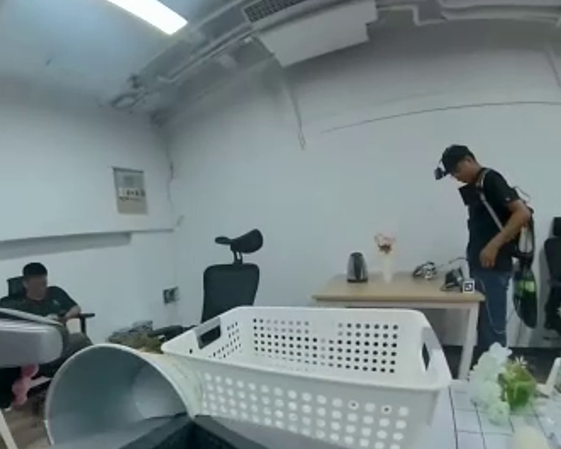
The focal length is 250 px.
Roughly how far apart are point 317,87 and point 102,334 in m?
3.44

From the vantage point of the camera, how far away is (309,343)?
0.48m

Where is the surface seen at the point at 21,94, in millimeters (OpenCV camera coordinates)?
(-2291, -1497, 1652)

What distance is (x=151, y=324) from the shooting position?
2.60 meters

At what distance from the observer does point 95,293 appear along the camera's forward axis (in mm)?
2128

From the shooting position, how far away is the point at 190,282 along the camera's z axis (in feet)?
10.73

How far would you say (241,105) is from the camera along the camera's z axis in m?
2.99

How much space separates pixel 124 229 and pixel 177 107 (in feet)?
6.04

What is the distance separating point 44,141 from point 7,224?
93.2 centimetres

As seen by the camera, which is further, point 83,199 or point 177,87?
point 177,87

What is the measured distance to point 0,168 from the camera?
4.659 ft

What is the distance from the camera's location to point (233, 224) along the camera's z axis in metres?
3.03

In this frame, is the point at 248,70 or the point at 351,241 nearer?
the point at 351,241

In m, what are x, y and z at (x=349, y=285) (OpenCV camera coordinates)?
(0.520, 0.426, 1.909)

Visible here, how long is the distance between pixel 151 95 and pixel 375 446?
3.57 meters

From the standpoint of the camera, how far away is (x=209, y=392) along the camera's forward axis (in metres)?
0.28

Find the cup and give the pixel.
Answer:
(102, 392)
